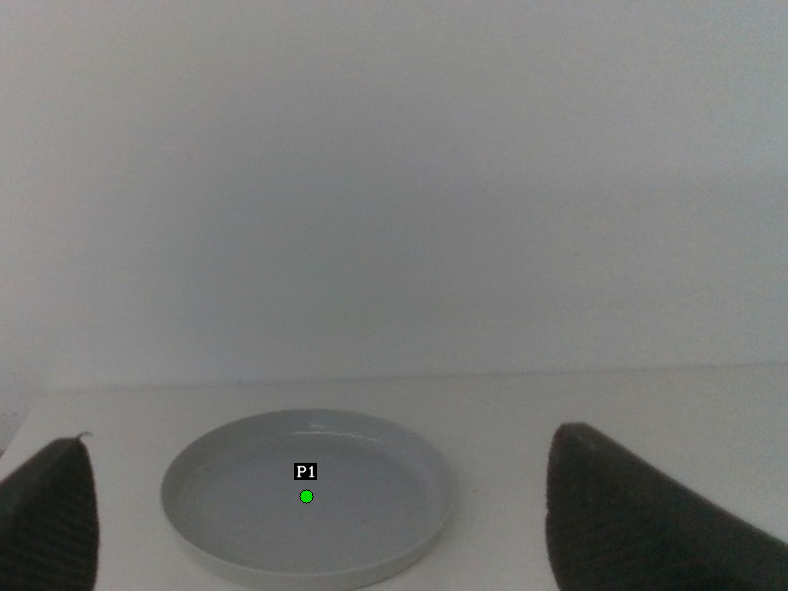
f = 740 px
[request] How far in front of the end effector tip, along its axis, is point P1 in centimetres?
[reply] Approximately 29.9 cm.
